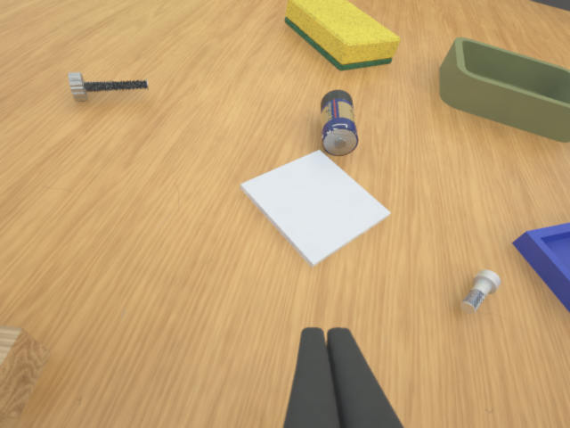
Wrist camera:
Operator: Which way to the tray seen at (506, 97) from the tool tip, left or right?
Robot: right
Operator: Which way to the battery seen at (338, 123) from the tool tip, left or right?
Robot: right
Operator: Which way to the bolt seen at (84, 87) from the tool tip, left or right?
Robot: left
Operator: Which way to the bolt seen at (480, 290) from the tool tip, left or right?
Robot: right
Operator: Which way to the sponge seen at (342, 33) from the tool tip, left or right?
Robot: right
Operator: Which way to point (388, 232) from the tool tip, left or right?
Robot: right
